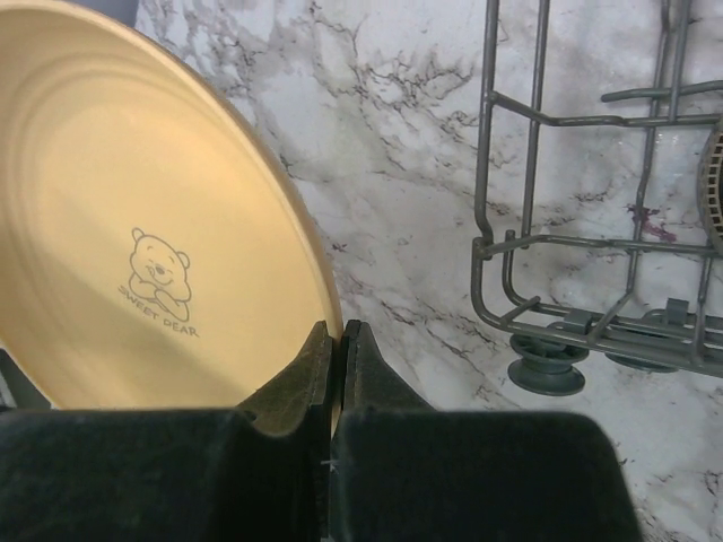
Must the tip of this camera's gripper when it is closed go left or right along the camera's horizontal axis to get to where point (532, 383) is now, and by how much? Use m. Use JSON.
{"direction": "right", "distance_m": 0.070}

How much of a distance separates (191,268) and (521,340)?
134mm

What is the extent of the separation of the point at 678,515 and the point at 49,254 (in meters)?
0.337

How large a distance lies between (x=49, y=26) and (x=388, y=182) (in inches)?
8.00

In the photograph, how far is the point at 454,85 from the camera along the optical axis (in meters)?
0.266

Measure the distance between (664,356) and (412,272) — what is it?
177mm

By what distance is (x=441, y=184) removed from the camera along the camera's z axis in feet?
0.923

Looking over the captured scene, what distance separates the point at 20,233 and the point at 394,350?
0.756ft

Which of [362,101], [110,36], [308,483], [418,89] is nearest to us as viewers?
[308,483]

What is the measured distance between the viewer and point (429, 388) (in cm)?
31.0

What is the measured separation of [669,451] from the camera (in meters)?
0.224

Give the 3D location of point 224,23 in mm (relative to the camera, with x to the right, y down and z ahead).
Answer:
(-124, -221, 386)

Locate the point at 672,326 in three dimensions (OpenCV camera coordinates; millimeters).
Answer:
(116, 20, 165)

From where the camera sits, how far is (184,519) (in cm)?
3.0

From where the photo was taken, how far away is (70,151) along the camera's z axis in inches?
6.88

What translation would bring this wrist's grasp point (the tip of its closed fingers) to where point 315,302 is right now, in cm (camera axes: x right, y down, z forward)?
(-1.1, -1.0, 0.1)

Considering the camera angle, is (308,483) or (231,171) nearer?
(308,483)

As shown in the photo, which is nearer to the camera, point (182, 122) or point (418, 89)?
point (182, 122)

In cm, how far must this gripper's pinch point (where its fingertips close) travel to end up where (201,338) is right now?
7.8

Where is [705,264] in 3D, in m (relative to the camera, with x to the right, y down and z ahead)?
(0.158, -0.004, 0.203)

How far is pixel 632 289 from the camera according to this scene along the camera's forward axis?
0.221m

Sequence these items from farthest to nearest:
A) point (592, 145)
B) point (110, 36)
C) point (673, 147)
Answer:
point (592, 145), point (673, 147), point (110, 36)

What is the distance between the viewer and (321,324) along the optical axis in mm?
137

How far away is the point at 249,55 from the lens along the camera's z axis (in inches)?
14.67

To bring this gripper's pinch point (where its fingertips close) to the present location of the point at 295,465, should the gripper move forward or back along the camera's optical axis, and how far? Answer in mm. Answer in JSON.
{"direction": "back", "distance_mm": 98}

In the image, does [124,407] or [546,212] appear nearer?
[124,407]

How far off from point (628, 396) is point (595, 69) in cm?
17.0
